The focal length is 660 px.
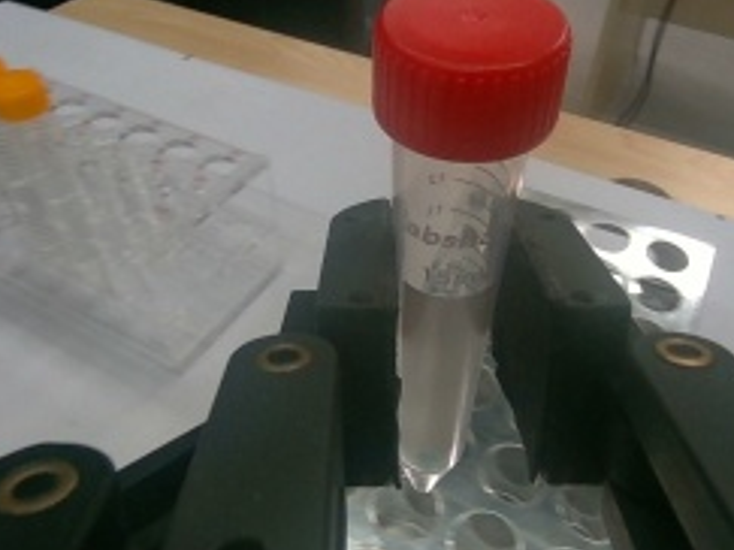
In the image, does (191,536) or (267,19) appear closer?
(191,536)

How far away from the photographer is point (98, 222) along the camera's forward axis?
0.896ft

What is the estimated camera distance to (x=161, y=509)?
0.068m

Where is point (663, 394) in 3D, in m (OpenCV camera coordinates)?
(0.030, 0.012, 0.066)

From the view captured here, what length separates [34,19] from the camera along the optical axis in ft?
1.838

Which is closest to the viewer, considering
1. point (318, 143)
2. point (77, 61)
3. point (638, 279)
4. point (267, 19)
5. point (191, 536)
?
point (191, 536)

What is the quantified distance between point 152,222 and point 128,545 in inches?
8.75

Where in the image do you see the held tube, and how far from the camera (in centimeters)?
(457,249), 7.7 centimeters

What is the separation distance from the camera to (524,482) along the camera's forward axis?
188 millimetres

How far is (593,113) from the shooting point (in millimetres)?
1687

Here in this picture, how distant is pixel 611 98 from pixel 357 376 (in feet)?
5.962

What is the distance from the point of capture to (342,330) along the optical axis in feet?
0.252

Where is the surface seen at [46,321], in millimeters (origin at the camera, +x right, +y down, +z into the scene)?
(-156, 23, 328)

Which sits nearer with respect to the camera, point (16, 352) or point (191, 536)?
point (191, 536)

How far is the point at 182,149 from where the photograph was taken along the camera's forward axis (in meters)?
0.313

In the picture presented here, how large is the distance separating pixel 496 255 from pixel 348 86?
1.553 ft

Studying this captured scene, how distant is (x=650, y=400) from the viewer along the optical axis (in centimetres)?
6.7

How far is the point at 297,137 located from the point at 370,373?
15.01 inches
